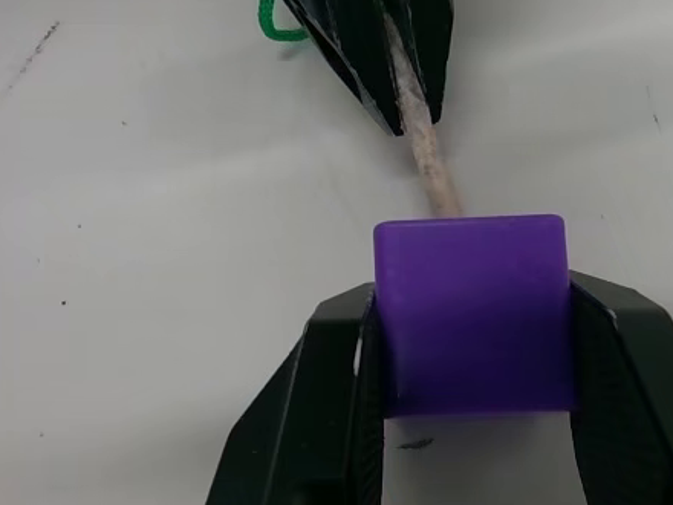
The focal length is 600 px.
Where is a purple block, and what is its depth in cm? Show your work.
Location: (474, 302)
Endpoints: (469, 219), (478, 413)
Apparent size = √((478 - 469)² + (413 - 219)²) = 194 px
Real size ≈ 2.7 cm
Distance from the camera = focal length × real size / apparent size = 600 × 2.7 / 194 = 8.4 cm
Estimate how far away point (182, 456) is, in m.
0.100
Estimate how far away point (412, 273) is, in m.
0.084
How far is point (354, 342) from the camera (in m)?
0.073
